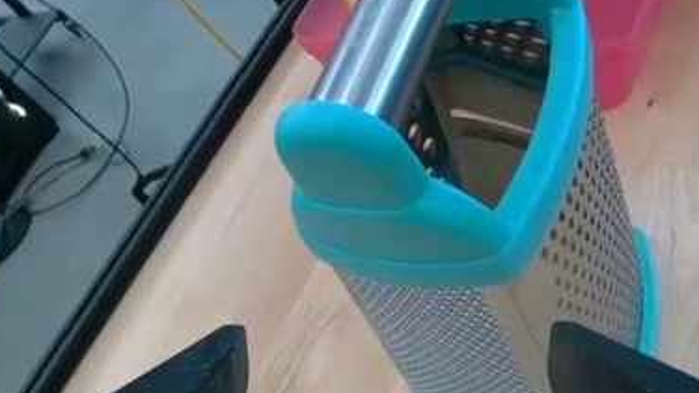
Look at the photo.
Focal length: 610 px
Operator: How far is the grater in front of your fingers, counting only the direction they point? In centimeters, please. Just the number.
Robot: 5.2
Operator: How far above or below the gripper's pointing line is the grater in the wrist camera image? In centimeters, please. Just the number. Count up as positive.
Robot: +0.9
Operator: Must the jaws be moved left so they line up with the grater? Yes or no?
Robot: No.
